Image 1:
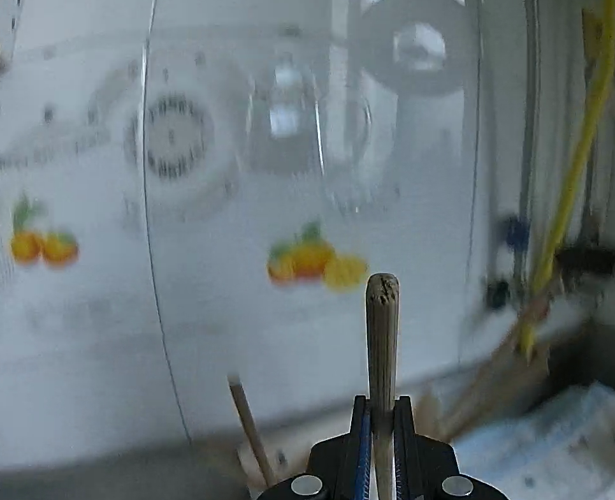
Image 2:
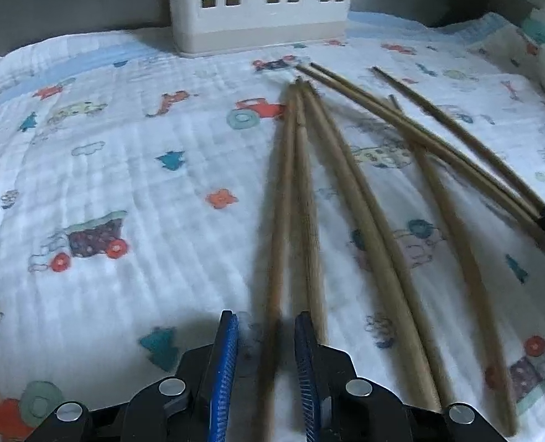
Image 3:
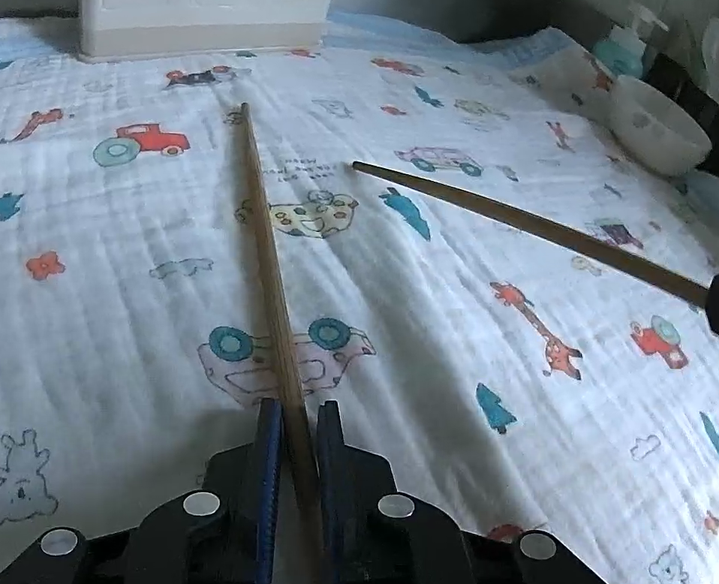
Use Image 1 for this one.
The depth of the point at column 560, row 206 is 40.7 centimetres.
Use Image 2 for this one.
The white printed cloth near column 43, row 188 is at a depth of 16.7 centimetres.
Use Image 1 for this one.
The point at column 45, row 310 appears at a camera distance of 27.2 centimetres.
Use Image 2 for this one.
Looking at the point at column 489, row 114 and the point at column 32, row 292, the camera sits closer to the point at column 32, row 292.
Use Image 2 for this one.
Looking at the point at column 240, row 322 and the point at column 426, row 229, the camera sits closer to the point at column 240, row 322.
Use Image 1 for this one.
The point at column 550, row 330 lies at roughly 50.0 centimetres from the camera.
